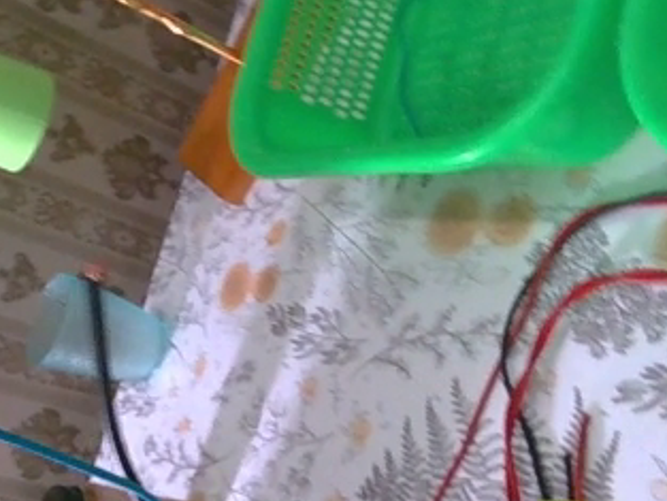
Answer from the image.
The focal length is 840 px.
Operator: How far from the camera would you say the surface at (563,82) is?
1: 12.7 in
2: 20.0 in
Robot: 1: 12.7 in
Operator: What is the depth value of the surface at (150,120)?
1: 7.0 in
2: 3.2 in
3: 32.9 in
4: 15.2 in
Robot: 3: 32.9 in
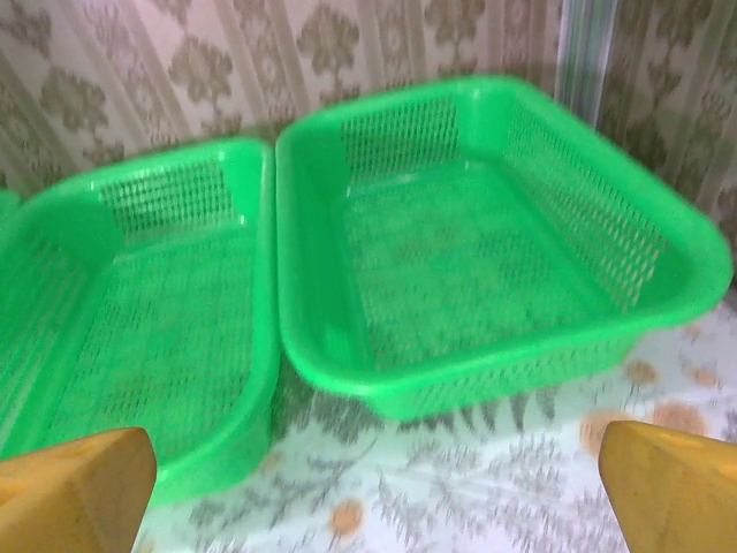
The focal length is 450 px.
Operator: How far from the camera would you say the surface at (394,275) is?
1: 16.5 in
2: 10.7 in
Robot: 1: 16.5 in
Operator: What is the depth value of the surface at (160,292)?
1: 18.1 in
2: 36.9 in
Robot: 1: 18.1 in
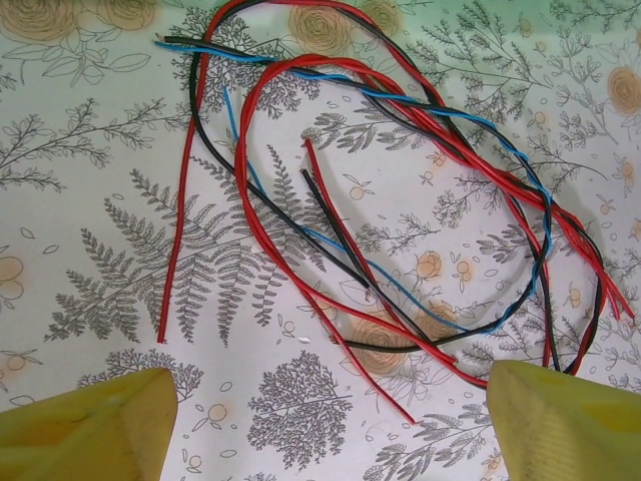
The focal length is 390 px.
Operator: How far from the camera would you say the surface at (185,393) is?
1: 3.6 in
2: 7.8 in
3: 17.0 in
Robot: 2: 7.8 in
Operator: What is the depth value of the surface at (204,65)?
1: 3.7 in
2: 8.2 in
Robot: 2: 8.2 in
